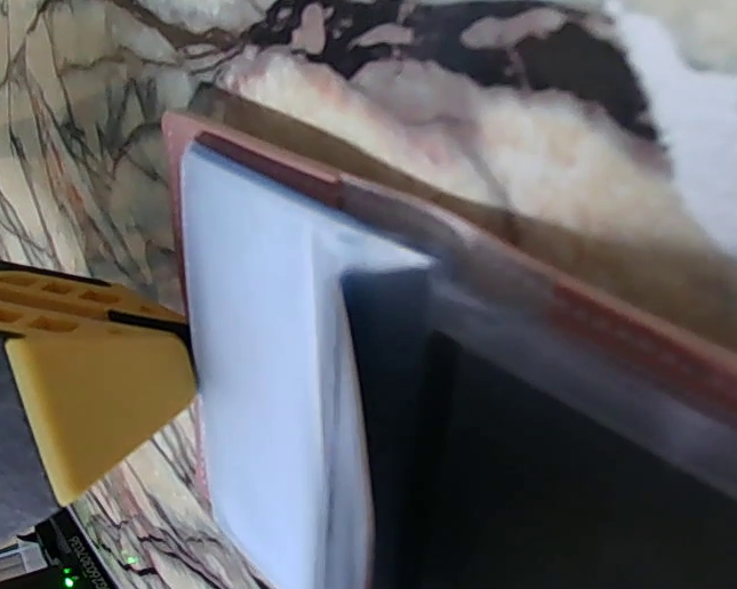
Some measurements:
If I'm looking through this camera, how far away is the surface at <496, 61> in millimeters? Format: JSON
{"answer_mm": 93}
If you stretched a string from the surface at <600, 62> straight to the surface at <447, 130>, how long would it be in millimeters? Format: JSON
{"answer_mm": 27}
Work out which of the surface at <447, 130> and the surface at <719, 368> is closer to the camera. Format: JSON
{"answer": "surface at <719, 368>"}
